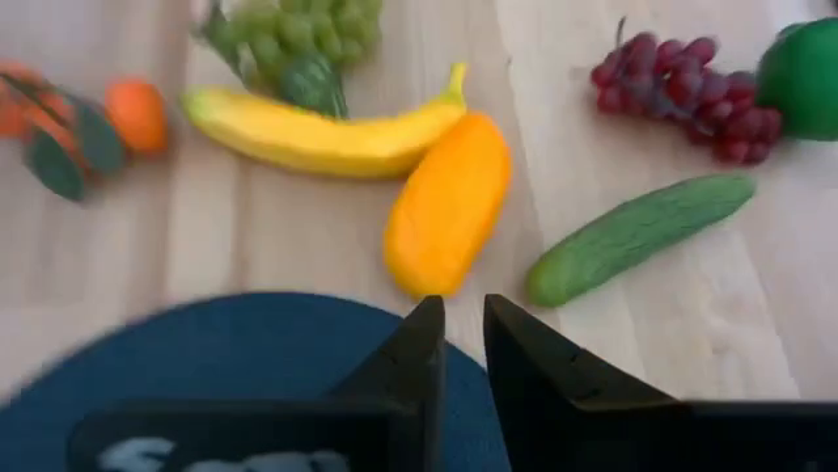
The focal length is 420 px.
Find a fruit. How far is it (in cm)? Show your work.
Position in the image: (656, 220)
Opposite edges: (622, 203), (650, 255)
Apparent size = sqrt((650 - 622)^2 + (255 - 203)^2) = 59 px
Real size: about 3.4 cm
Depth = focal length * real size / apparent size = 420 * 3.4 / 59 = 24.2 cm
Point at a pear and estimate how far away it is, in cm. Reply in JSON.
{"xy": [799, 64], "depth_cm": 27.8}
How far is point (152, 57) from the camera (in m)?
0.302
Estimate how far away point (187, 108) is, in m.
0.265
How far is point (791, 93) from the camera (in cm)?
28.2
